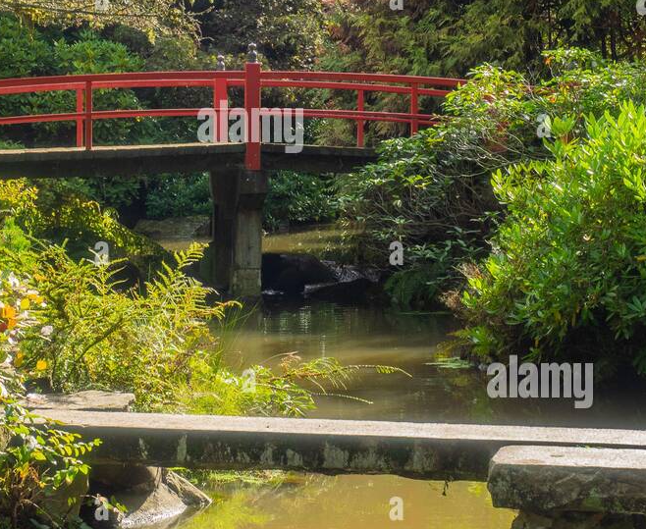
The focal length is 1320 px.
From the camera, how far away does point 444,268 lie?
13.9m

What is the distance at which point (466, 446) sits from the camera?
566 centimetres

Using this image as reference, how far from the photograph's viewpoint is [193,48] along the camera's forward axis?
21749 millimetres

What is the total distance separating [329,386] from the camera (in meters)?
10.6

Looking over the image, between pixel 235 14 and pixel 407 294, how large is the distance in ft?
34.2

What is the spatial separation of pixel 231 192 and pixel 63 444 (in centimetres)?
1134

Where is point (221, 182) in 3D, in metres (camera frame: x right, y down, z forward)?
(-1.31, -1.06, 16.97)

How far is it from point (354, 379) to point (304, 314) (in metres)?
4.43

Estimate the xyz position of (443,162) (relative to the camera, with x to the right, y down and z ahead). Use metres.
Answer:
(1.25, -1.07, 13.83)

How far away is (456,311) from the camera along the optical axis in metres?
11.1

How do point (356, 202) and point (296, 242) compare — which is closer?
point (356, 202)

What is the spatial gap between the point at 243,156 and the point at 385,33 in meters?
3.51

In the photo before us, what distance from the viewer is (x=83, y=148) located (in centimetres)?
1520

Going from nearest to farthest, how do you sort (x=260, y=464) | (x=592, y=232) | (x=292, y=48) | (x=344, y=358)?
(x=260, y=464) < (x=592, y=232) < (x=344, y=358) < (x=292, y=48)

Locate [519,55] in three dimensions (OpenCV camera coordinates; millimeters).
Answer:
(2511, -2670, 16848)

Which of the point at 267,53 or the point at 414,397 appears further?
the point at 267,53

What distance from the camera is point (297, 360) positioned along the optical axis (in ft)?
31.8

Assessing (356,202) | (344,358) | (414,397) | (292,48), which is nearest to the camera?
(414,397)

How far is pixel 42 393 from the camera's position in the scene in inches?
283

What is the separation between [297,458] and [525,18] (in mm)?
12276

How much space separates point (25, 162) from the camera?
47.9 ft

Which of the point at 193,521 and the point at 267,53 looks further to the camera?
the point at 267,53

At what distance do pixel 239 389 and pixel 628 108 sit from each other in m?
3.38
